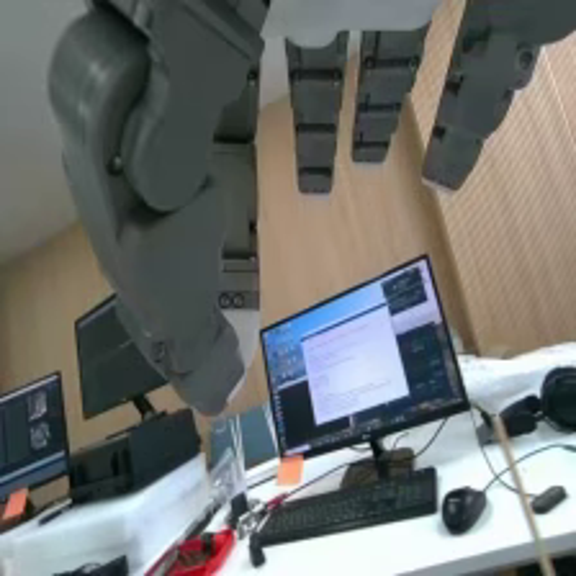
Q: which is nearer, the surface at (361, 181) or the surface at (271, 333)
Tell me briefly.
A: Pretty sure it's the surface at (271, 333).
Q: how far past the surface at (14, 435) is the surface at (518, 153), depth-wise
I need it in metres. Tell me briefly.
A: The surface at (518, 153) is 0.8 m farther back.
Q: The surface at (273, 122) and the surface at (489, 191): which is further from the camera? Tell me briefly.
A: My answer is the surface at (273, 122).
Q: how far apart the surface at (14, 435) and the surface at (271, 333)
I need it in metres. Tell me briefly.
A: Straight line: 1.2 m.
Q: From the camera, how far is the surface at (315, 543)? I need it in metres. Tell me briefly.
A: Depth: 0.8 m.
